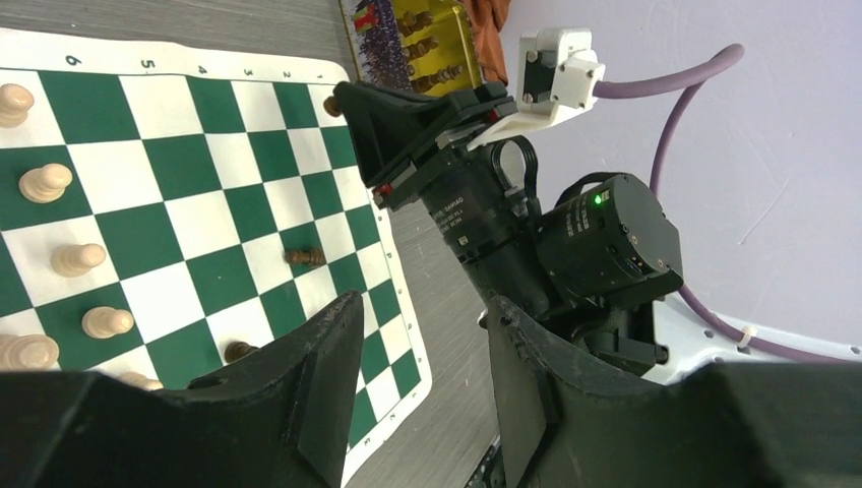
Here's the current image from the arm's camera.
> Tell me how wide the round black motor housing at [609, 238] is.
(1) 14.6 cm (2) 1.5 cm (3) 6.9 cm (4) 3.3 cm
(3)
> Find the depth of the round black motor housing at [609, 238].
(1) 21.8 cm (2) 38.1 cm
(1)
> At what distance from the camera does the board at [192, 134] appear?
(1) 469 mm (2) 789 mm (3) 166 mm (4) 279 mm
(4)
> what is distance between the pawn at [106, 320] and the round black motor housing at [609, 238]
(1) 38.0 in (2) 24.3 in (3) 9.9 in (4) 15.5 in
(3)
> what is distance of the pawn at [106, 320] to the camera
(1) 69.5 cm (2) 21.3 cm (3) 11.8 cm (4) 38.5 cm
(2)
